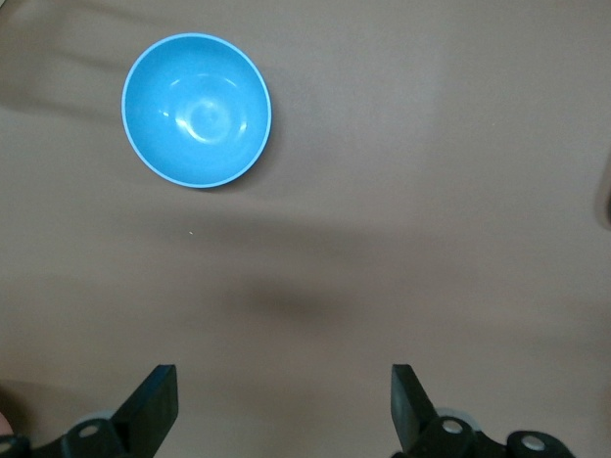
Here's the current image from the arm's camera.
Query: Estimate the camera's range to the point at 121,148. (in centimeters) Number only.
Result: 39.8
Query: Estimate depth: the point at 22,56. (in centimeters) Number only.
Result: 38.0
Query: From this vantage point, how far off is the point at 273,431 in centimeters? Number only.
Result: 46.3
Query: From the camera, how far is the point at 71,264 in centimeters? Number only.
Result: 42.1
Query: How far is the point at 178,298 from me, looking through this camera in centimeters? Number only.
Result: 42.9
